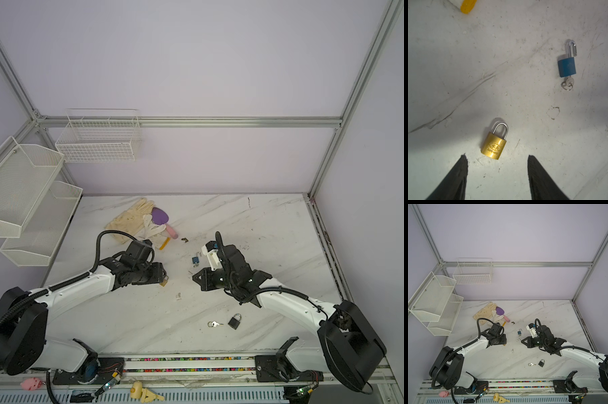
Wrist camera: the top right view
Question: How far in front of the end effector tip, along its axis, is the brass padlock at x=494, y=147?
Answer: about 36 mm

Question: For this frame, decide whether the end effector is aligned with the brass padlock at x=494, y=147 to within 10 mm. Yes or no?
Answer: no

